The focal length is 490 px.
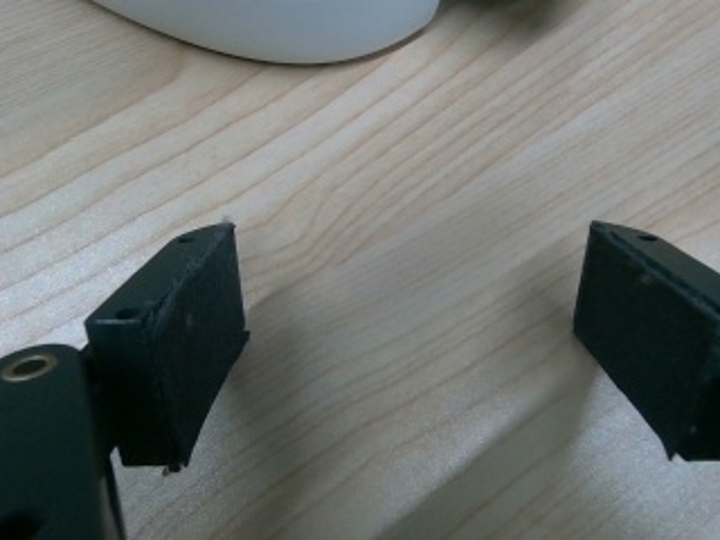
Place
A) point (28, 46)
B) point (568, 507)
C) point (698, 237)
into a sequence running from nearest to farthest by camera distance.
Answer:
point (568, 507), point (698, 237), point (28, 46)

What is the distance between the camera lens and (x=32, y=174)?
0.394 ft

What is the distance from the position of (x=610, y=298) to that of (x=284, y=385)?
0.06 metres

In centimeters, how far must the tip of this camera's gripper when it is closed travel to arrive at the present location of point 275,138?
5.5

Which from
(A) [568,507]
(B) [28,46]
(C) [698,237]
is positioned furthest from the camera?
(B) [28,46]

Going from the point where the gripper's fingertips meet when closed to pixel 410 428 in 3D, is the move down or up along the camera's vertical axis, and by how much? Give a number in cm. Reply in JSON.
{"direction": "down", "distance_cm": 2.4}

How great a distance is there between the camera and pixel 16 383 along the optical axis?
0.06 meters

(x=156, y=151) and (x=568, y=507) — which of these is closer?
(x=568, y=507)

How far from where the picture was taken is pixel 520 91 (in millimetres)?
129

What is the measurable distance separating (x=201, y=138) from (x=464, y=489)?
0.10 metres

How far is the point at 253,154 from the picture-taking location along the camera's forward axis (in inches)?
4.79

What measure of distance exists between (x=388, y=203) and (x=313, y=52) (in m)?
0.05

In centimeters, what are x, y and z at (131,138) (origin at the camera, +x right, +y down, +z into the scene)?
(-5.8, -3.3, 12.5)

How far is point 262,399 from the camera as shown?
96mm

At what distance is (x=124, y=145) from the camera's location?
0.12 metres

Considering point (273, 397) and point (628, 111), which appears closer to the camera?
point (273, 397)

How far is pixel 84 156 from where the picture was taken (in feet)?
0.40

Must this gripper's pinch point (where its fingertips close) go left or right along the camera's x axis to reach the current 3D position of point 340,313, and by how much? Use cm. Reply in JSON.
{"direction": "left", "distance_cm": 1.8}

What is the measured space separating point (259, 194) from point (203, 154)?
0.02m

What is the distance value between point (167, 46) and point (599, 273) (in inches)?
5.02

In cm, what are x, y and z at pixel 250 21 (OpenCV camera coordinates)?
(-2.7, -6.2, 12.1)

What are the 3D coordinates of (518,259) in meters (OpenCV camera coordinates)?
(0.036, -0.002, 0.108)

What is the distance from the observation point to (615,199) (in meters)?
0.11

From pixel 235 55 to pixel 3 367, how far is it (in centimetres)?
9.8

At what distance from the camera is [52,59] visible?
0.14m

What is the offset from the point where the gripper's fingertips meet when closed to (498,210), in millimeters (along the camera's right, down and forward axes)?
(18, -20, 2)
